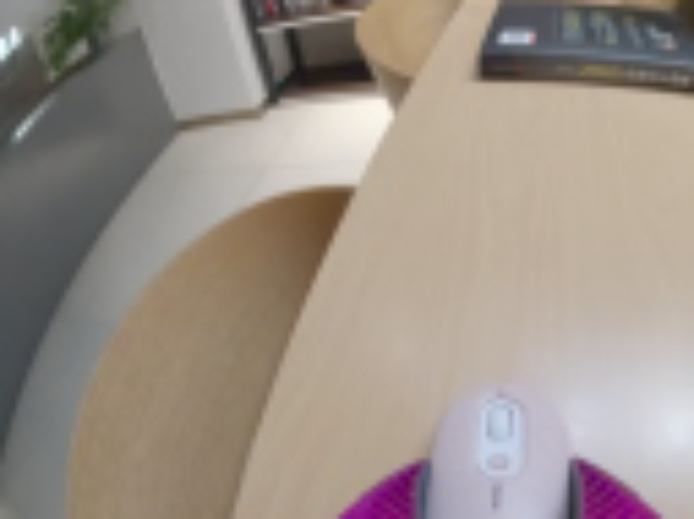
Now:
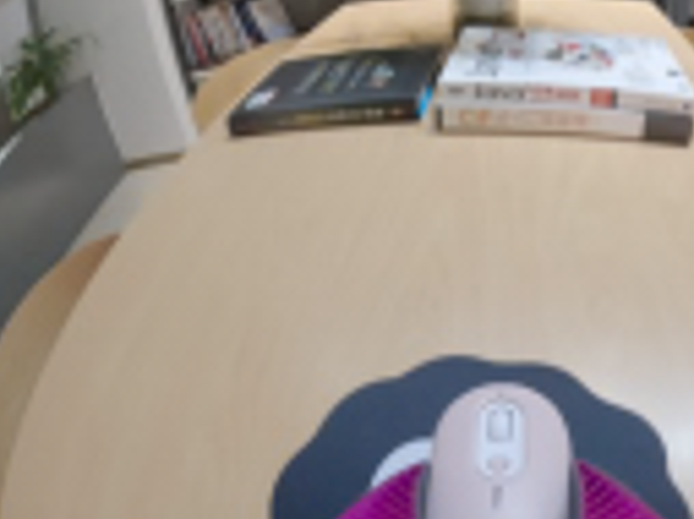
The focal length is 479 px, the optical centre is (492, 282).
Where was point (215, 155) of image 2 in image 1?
[470, 99]
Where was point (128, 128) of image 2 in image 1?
[182, 85]
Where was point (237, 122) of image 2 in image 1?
[492, 62]
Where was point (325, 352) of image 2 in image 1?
out of view
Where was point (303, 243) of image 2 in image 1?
out of view
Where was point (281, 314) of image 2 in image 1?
out of view
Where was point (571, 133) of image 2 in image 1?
out of view
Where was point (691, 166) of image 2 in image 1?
out of view
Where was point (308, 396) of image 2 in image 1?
out of view
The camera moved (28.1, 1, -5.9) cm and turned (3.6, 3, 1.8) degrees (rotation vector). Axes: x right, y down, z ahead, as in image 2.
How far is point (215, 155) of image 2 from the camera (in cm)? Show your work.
In image 1: (470, 99)
Lens distortion: too large to triangulate
Depth ≈ 48.5 cm
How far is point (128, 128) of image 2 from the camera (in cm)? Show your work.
In image 1: (182, 85)
Lens distortion: too large to triangulate
Depth ≈ 187.4 cm
